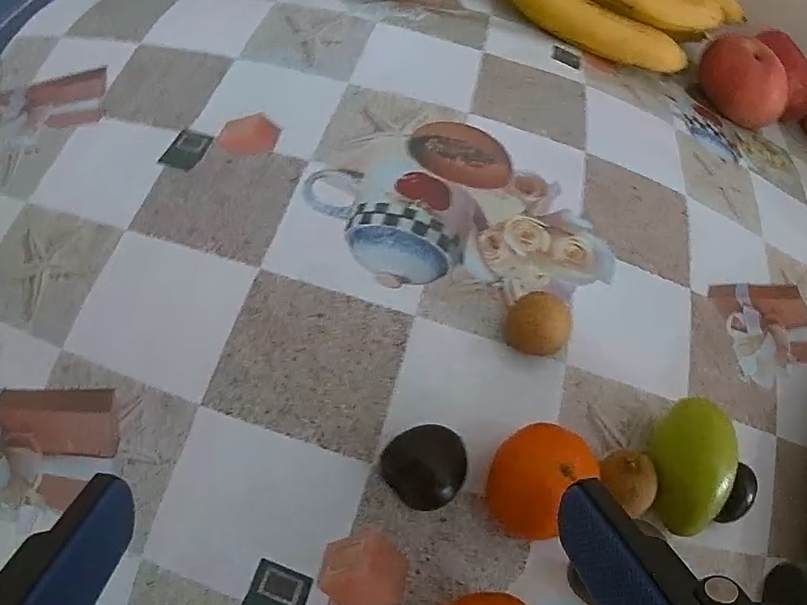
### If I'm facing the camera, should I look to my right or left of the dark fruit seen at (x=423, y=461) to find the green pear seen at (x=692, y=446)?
left

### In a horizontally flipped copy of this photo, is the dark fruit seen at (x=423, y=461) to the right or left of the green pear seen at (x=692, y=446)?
right

